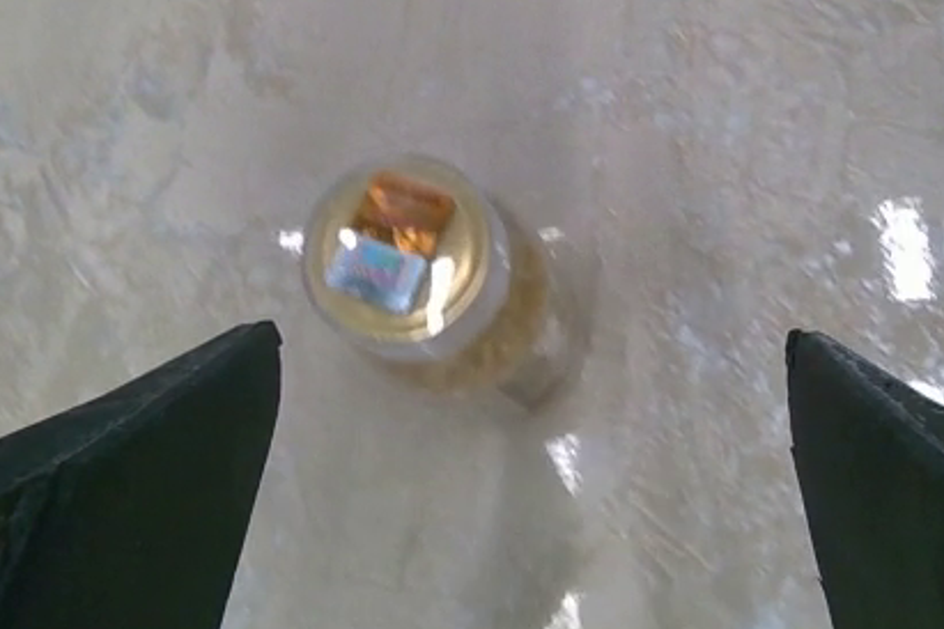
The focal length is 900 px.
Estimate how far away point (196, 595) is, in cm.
11.5
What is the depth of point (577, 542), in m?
0.24
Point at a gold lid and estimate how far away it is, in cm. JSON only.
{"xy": [460, 262], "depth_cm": 17.1}
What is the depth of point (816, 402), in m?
0.13
